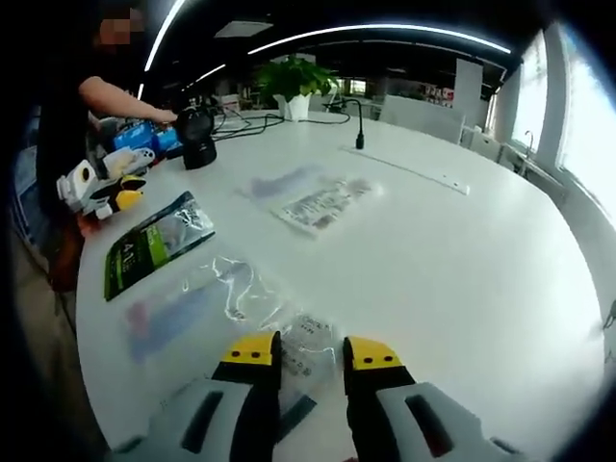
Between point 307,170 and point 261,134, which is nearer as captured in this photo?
point 307,170

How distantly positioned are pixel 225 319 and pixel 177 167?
1.439 feet

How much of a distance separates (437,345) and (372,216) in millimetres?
155

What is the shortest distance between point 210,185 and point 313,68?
2.291 feet

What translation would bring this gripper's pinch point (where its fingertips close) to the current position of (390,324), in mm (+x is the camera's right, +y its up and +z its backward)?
(38, -6, 0)

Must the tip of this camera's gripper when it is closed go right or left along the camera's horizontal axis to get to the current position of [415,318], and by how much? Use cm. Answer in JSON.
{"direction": "right", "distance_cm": 5.9}

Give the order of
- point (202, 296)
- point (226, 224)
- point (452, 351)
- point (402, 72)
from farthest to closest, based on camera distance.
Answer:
point (402, 72), point (226, 224), point (202, 296), point (452, 351)

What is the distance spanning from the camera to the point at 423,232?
0.680ft

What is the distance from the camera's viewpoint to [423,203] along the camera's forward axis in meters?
0.257

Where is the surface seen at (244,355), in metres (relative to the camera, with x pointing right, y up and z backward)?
(-0.035, -0.055, -0.079)

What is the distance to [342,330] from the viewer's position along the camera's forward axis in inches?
4.95

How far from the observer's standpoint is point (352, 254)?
18.0cm

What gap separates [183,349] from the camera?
0.338ft

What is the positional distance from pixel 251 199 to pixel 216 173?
14.5cm

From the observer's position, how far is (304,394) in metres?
0.092

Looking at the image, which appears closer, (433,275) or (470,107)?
(433,275)

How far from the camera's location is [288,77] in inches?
24.58

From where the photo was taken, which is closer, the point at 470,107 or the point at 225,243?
the point at 225,243

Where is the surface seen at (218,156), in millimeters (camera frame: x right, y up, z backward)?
(-237, 191, -412)

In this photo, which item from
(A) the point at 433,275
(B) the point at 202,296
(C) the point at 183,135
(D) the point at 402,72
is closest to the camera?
(B) the point at 202,296

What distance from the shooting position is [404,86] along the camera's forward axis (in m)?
3.749

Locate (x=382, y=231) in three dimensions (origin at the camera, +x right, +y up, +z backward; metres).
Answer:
(0.066, 0.006, -0.206)

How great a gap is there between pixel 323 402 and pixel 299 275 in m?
0.099

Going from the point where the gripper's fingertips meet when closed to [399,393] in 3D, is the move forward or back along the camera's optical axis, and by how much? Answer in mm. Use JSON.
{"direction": "back", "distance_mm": 77}

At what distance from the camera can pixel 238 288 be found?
14.9 cm

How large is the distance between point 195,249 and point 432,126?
3.401ft

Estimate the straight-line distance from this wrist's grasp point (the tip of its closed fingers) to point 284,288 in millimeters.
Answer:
48
